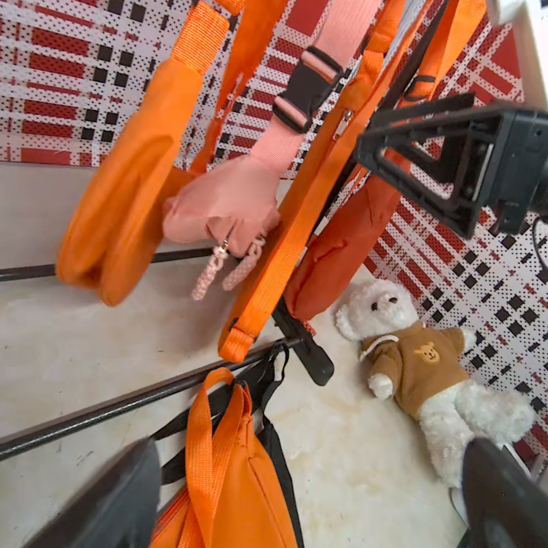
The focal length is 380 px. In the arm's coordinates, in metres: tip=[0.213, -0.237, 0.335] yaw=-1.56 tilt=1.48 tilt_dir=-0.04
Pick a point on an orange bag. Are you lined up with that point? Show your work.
Orange bag: pixel (224, 539)
Going straight down, the gripper lands: below the image
Offset right in the image ~ 0.068 m
Offset up in the image ~ 0.097 m
Image right, in the arm's axes = (cos(yaw), sin(yaw)) = (cos(-1.56), sin(-1.56)) = (0.011, -1.000)
Image up, in the arm's axes = (-sin(yaw), cos(yaw)) = (1.000, 0.011)
Move = offset right * image right + offset up * image up = 0.068 * (0.011, -1.000) + 0.097 * (1.000, 0.011) = (0.098, -0.067) m
Goal = tip + move = (0.213, -0.237) + (0.098, -0.067) = (0.311, -0.304) m
Distance to move = sqrt(0.098**2 + (-0.067)**2) = 0.119 m
Lined up (within 0.02 m)? 0.119 >= 0.02, so no
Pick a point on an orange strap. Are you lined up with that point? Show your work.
Orange strap: pixel (367, 86)
Going straight down, the gripper lands: below the image
Offset right in the image ~ 0.036 m
Offset up in the image ~ 0.315 m
Image right, in the arm's axes = (cos(yaw), sin(yaw)) = (cos(-1.56), sin(-1.56)) = (0.011, -1.000)
Image up, in the arm's axes = (-sin(yaw), cos(yaw)) = (1.000, 0.011)
Move = offset right * image right + offset up * image up = 0.036 * (0.011, -1.000) + 0.315 * (1.000, 0.011) = (0.315, -0.033) m
Goal = tip + move = (0.213, -0.237) + (0.315, -0.033) = (0.528, -0.270) m
Distance to move = sqrt(0.315**2 + (-0.033)**2) = 0.317 m
Lined up (within 0.02 m)? 0.317 >= 0.02, so no
